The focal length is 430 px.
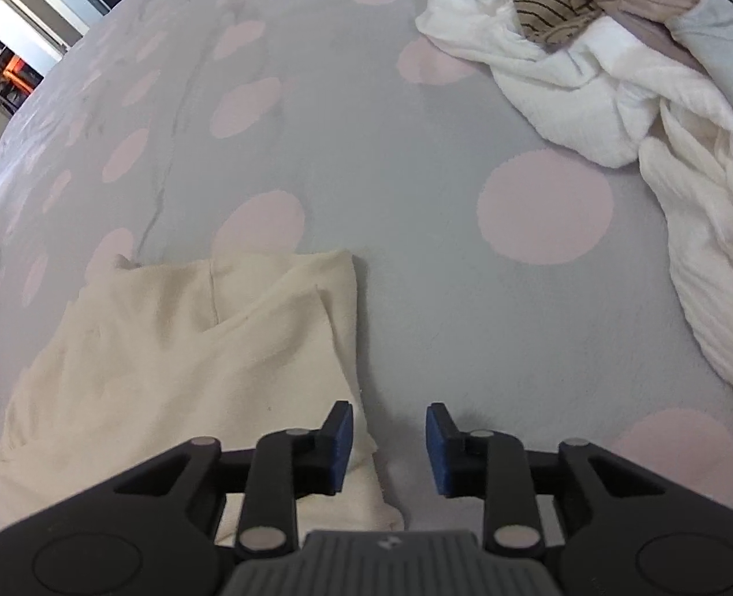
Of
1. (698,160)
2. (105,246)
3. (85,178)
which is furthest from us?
(85,178)

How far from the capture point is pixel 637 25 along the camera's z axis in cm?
15.4

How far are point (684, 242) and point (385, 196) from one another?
16.2 centimetres

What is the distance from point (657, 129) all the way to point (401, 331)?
0.559 feet

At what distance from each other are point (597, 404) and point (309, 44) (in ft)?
1.207

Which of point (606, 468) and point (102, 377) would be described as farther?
point (102, 377)

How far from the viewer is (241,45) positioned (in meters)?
0.403

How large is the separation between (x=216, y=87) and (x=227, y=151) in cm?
11.4

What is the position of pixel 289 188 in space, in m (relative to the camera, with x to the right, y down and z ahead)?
(-0.052, -0.073, 0.280)

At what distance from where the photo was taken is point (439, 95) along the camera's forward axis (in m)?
0.261

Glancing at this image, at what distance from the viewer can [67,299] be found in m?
0.356

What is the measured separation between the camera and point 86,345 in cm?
30.0

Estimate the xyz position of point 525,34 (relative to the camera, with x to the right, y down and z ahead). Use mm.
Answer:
(94, -161, 214)

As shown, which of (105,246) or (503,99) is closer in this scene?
(503,99)

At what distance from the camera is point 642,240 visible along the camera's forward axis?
0.176 metres

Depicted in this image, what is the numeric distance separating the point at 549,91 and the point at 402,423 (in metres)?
0.194

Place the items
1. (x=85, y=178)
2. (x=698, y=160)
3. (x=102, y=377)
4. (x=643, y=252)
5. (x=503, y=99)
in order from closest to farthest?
(x=698, y=160) < (x=643, y=252) < (x=503, y=99) < (x=102, y=377) < (x=85, y=178)

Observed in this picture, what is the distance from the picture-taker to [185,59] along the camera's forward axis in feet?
1.488

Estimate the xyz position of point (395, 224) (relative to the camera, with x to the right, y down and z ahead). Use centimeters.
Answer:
(1.6, -4.0, 23.5)

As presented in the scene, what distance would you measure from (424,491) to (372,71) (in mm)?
284

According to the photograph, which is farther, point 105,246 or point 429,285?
point 105,246

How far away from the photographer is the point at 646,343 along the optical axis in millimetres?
161

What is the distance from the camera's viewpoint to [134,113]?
1.482 ft
